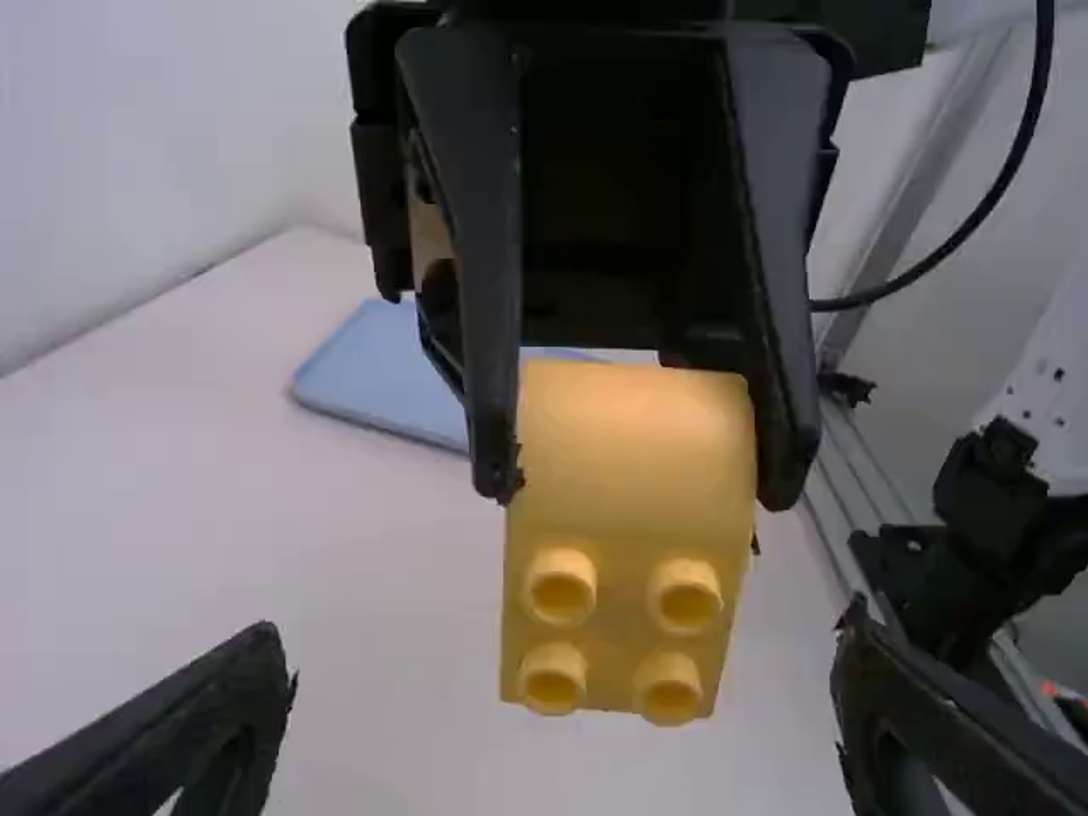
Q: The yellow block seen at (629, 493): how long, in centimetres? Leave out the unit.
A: 4.9
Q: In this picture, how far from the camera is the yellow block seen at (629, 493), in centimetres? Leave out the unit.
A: 8.3
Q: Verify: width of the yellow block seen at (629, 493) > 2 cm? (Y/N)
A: Y
